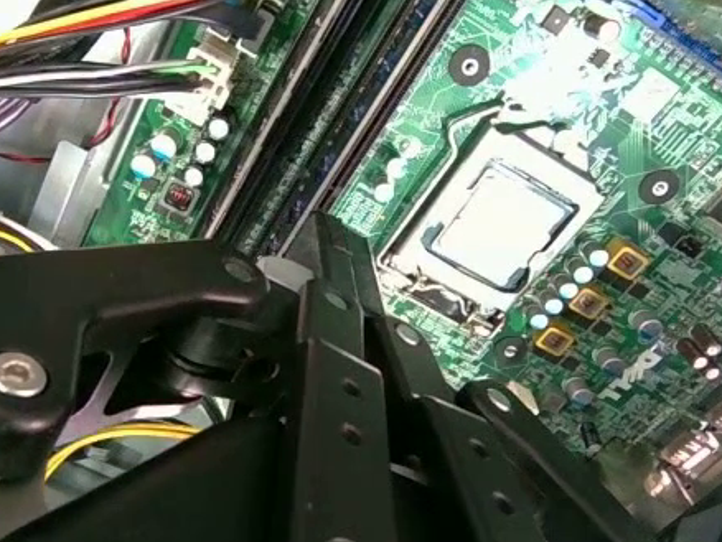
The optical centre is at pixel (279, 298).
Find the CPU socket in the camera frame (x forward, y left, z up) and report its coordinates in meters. [0.208, -0.074, 0.030]
